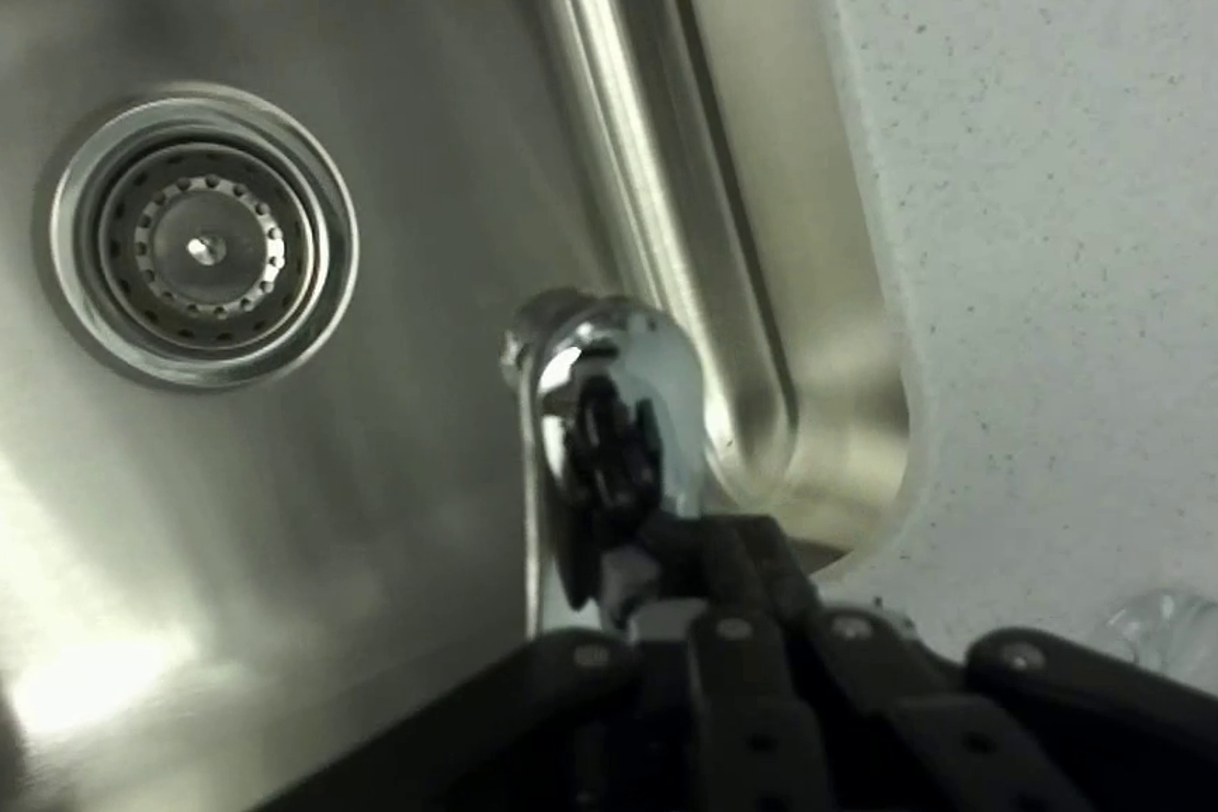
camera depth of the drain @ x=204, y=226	41 cm.
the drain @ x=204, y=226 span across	11 cm.
